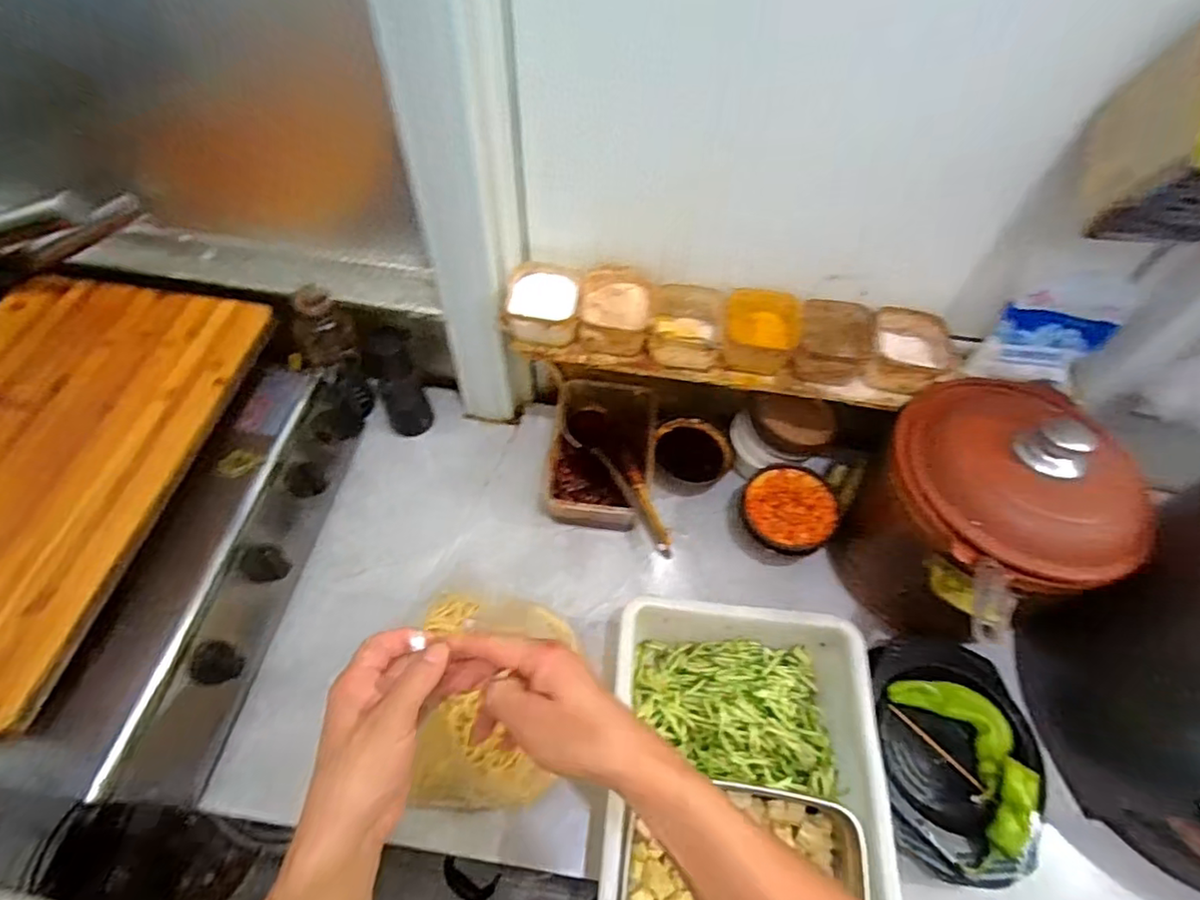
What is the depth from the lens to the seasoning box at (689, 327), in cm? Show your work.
Edge pixels: (684, 284), (684, 370)
True size parallel to the image plane ≈ 9.7 cm
Apparent size = 370 − 284 = 86 px
Focal length ≈ 590 px
Distance from the camera = focal length × true size ÷ apparent size = 590 × 9.7 ÷ 86 = 66.5 cm
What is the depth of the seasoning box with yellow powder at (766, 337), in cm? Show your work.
Edge pixels: (761, 289), (761, 375)
True size parallel to the image plane ≈ 9.7 cm
Apparent size = 375 − 289 = 86 px
Distance from the camera = focal length × true size ÷ apparent size = 590 × 9.7 ÷ 86 = 66.5 cm
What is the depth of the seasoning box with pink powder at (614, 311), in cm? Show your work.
Edge pixels: (615, 266), (615, 357)
True size parallel to the image plane ≈ 10.3 cm
Apparent size = 357 − 266 = 91 px
Distance from the camera = focal length × true size ÷ apparent size = 590 × 10.3 ÷ 91 = 66.8 cm
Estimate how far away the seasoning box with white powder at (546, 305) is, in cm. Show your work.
Edge pixels: (541, 264), (541, 346)
True size parallel to the image plane ≈ 9.4 cm
Apparent size = 346 − 264 = 82 px
Distance from the camera = focal length × true size ÷ apparent size = 590 × 9.4 ÷ 82 = 67.6 cm
